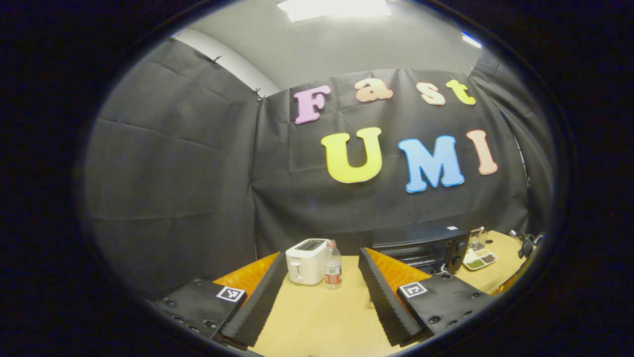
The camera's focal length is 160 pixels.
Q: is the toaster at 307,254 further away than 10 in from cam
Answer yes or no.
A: yes
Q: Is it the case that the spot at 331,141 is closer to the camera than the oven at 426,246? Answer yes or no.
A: no
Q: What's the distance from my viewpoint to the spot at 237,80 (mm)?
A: Roughly 984 mm from the viewpoint.
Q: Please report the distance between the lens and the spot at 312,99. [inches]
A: Depth: 43.0 in.
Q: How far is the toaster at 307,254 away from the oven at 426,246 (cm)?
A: roughly 40.8 cm
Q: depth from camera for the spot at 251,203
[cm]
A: I'd estimate 98.2 cm.
